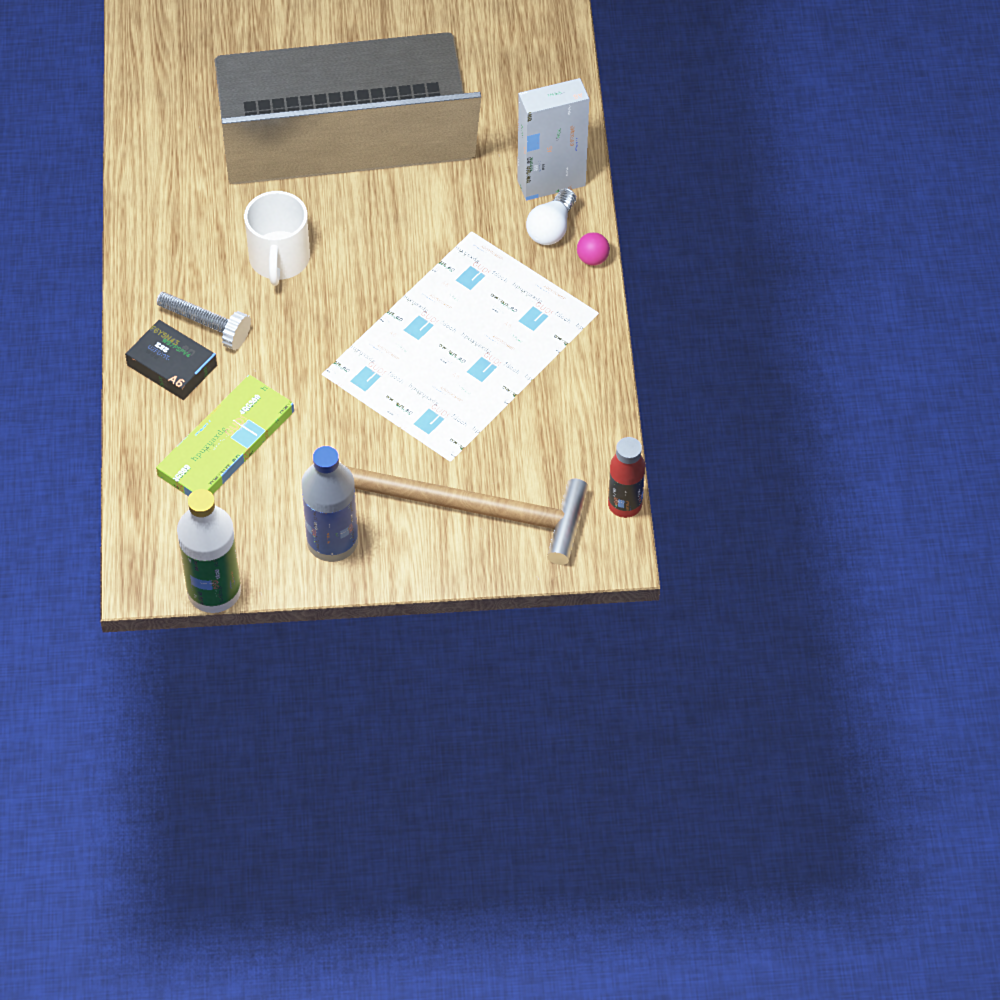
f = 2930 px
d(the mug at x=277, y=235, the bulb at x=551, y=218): 0.36 meters.
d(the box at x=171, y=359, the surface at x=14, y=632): 0.91 meters.
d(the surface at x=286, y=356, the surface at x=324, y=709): 0.82 meters.
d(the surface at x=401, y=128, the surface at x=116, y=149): 0.41 meters.
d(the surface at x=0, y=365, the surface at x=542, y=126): 1.32 meters.
